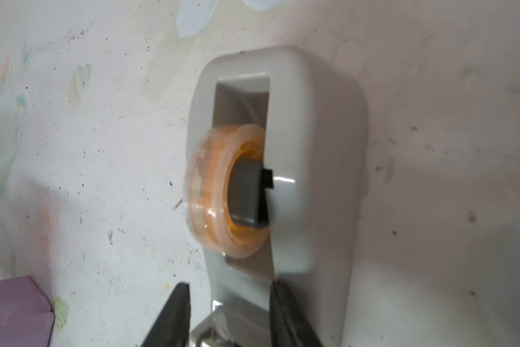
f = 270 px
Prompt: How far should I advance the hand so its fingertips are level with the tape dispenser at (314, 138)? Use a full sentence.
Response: Along where the gripper points, the separation between its tips and the tape dispenser at (314, 138) is 0.8 cm.

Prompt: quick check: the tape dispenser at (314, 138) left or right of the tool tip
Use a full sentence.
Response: From the hand's current position, the tape dispenser at (314, 138) is to the right.

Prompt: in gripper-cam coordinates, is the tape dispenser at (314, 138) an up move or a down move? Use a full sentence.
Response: To face the tape dispenser at (314, 138) head-on, the arm should shift in its camera frame up.

